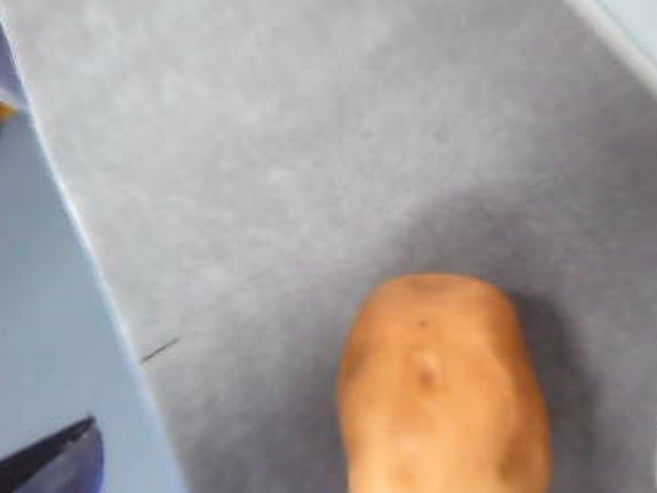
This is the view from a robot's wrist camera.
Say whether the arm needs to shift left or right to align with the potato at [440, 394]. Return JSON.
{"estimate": "right"}
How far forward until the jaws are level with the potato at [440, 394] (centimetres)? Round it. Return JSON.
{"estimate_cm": 8}
